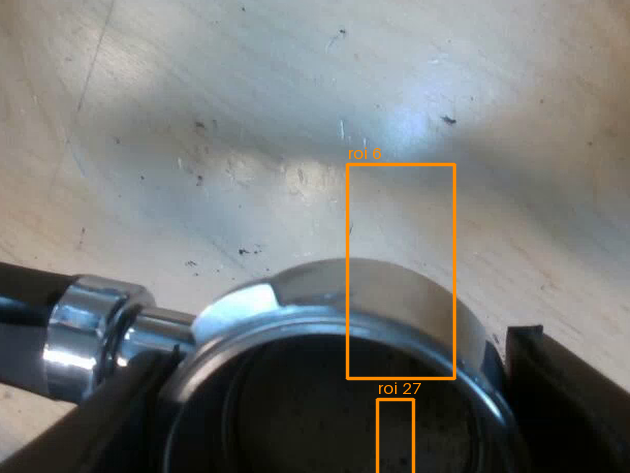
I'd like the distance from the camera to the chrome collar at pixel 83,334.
roughly 119 mm
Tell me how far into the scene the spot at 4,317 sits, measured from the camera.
roughly 122 mm
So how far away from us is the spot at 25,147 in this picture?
roughly 292 mm
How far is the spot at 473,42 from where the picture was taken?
roughly 226 mm
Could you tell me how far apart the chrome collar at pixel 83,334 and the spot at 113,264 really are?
roughly 182 mm
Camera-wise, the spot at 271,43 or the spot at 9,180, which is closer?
the spot at 271,43
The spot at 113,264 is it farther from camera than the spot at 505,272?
yes
